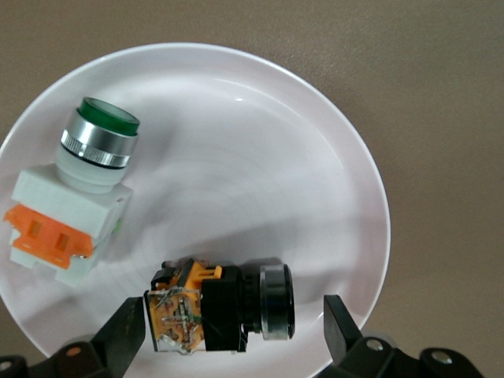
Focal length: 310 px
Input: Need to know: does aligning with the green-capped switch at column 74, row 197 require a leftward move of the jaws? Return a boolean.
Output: true
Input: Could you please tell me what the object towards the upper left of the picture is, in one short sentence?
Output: It looks like a push-button switch with a green cap, a white body and an orange part.
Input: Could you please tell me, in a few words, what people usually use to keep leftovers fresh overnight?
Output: A refrigerator
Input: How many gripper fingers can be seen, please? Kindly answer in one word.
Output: Two
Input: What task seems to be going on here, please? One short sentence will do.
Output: A gripper seems to be reaching to pick up a black and orange part from a plate, or to have just put it down.
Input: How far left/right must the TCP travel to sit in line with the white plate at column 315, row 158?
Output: right 40 millimeters
